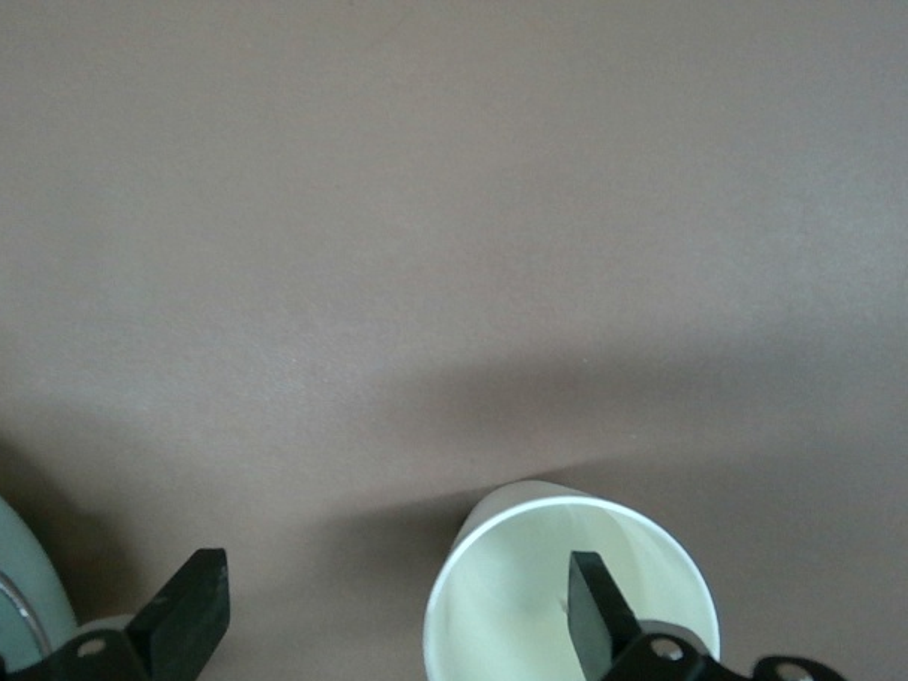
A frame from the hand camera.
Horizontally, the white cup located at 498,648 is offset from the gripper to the right.
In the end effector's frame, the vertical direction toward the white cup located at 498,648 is down.
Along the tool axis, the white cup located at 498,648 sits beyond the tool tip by 0.04 meters.
